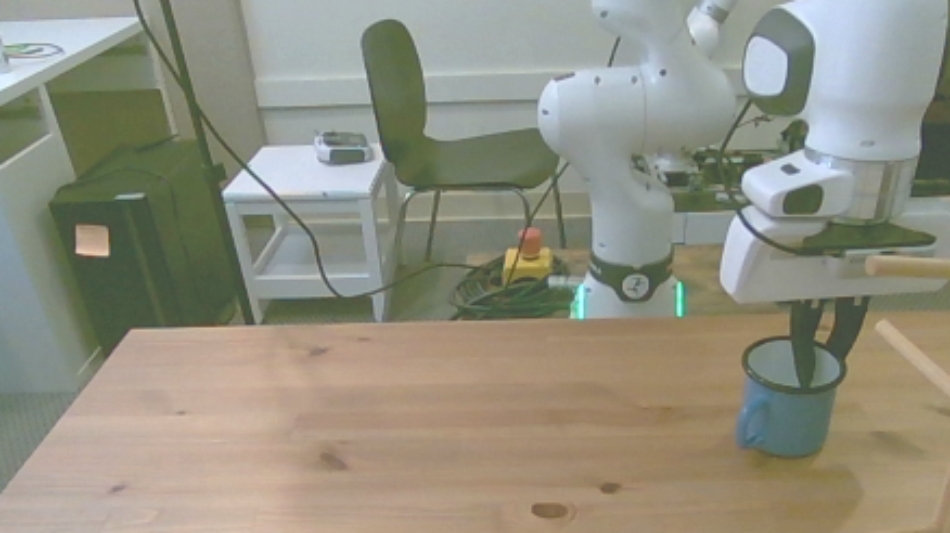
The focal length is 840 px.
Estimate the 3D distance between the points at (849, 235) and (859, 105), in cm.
11.2
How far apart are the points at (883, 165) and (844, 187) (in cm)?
3.1
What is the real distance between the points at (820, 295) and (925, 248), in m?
0.091
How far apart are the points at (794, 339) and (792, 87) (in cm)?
21.4
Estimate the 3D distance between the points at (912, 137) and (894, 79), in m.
0.052
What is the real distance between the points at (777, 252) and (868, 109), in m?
0.126
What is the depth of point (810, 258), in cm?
69.9
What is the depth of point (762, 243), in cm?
68.3
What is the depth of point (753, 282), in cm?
70.3
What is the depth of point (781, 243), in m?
0.692
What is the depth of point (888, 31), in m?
0.594
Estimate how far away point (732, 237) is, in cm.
70.2
